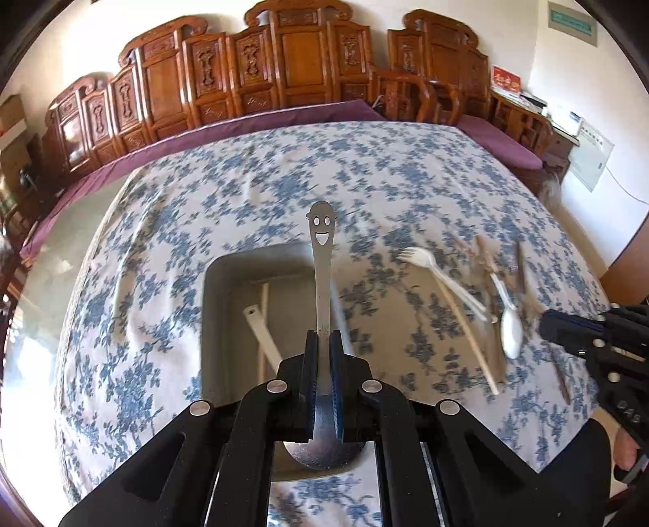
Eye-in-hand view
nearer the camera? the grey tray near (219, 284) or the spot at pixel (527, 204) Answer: the grey tray near (219, 284)
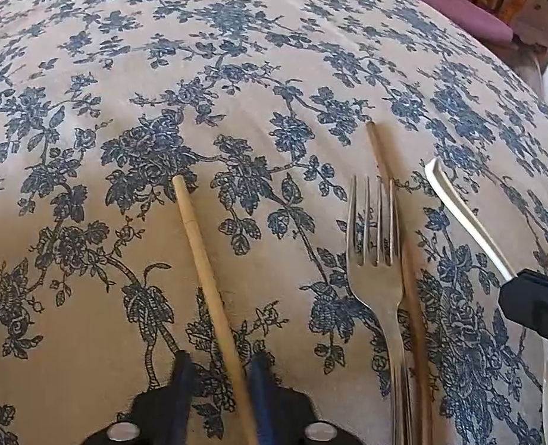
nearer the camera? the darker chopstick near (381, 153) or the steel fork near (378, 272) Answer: the steel fork
